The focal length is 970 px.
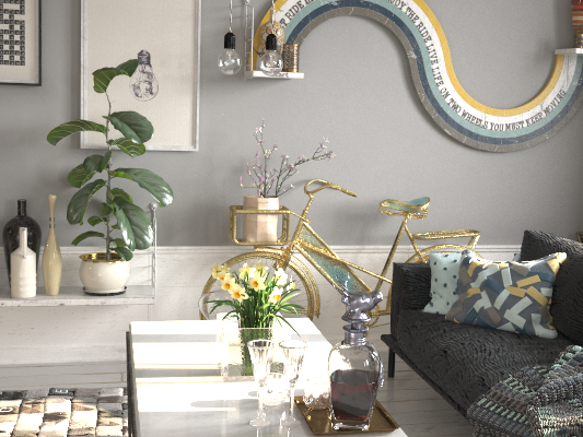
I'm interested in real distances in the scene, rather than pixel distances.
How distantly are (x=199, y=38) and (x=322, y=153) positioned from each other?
870 millimetres

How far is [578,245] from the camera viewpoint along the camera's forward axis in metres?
4.32

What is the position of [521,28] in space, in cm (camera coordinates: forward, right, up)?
(528, 128, 106)

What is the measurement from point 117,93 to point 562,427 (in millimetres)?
2919

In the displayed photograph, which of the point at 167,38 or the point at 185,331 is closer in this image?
the point at 185,331

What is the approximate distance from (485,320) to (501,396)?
2.81 feet

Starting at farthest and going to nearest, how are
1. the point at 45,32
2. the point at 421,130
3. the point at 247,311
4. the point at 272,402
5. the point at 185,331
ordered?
the point at 421,130, the point at 45,32, the point at 185,331, the point at 247,311, the point at 272,402

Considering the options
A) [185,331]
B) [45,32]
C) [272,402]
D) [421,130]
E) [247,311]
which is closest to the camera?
[272,402]

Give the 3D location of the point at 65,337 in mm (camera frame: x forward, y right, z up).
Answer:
(5071, -1146, -604)

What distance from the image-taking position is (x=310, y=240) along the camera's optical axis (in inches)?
198

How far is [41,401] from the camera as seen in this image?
4366 mm

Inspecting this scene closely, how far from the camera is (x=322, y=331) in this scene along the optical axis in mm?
5313

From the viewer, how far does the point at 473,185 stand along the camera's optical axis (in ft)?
17.6

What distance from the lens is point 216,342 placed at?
11.6 feet

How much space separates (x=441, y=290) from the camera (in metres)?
4.55

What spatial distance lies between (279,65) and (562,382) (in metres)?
1.41

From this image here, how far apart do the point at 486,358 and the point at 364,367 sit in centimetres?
134

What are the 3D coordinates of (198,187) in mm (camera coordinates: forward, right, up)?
(5088, -477, 162)

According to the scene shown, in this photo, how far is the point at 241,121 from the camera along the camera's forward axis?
508 centimetres

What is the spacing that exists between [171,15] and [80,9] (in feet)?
1.43

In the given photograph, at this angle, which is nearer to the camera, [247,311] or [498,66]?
[247,311]

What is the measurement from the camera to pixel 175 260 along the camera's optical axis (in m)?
5.12

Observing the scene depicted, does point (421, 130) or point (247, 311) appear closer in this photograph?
point (247, 311)
